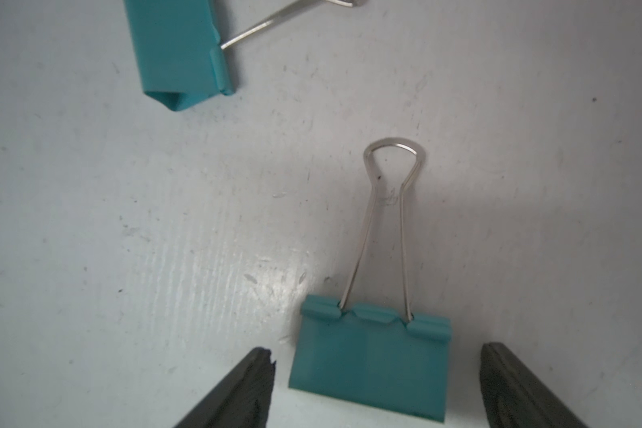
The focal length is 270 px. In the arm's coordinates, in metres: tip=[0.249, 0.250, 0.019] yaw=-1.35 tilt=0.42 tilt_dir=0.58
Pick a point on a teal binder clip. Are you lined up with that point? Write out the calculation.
Teal binder clip: pixel (371, 363)
Spot straight below the gripper: (366, 355)
Error right in the image ≈ 0.002 m
Error up in the image ≈ 0.003 m
Image right, in the arm's axes = (cos(yaw), sin(yaw)) = (cos(-1.35), sin(-1.35)) = (0.219, -0.976)
Image up, in the arm's axes = (-sin(yaw), cos(yaw)) = (0.976, 0.219)
Move = error right × image right + error up × image up = 0.002 × (0.219, -0.976) + 0.003 × (0.976, 0.219) = (0.003, -0.001) m
Goal = tip + move = (0.249, 0.250) + (0.003, -0.001) = (0.252, 0.249) m
Length of the move = √(0.003² + (-0.001)²) = 0.003 m
Lined up (within 0.02 m)? 0.003 < 0.02, so yes
